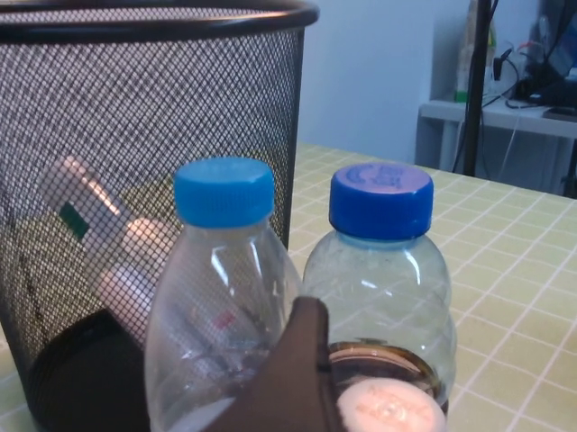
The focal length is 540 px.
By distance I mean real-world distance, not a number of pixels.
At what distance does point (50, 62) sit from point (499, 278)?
42.0 centimetres

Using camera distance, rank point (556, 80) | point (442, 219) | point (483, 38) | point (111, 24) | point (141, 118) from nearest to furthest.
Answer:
point (111, 24) → point (141, 118) → point (442, 219) → point (483, 38) → point (556, 80)

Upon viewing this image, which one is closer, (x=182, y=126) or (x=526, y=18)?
(x=182, y=126)

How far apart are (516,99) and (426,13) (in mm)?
255

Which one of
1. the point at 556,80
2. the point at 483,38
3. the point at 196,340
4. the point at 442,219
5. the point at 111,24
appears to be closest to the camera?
the point at 196,340

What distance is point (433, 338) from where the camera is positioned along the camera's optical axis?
0.682ft

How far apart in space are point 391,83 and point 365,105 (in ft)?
0.299

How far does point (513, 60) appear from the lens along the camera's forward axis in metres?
1.156

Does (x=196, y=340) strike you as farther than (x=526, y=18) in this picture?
No

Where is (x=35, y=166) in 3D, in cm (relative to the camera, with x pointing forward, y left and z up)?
(27.5, 12.5, 2.9)

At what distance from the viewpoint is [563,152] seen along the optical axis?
1163 mm

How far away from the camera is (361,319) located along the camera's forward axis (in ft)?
0.666

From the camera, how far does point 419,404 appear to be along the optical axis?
0.155 meters

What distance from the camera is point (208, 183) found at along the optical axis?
158 millimetres

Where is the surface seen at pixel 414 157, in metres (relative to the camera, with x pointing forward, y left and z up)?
(1.230, -0.291, 0.150)

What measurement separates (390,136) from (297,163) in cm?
44.4

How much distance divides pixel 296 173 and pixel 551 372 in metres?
0.405

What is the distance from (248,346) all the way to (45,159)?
0.162 metres

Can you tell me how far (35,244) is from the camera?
30.6 centimetres

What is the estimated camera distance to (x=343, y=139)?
1016 millimetres

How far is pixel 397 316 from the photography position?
0.664 feet

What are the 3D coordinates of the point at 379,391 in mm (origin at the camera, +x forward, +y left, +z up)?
(159, -27, -49)

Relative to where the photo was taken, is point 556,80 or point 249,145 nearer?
point 249,145
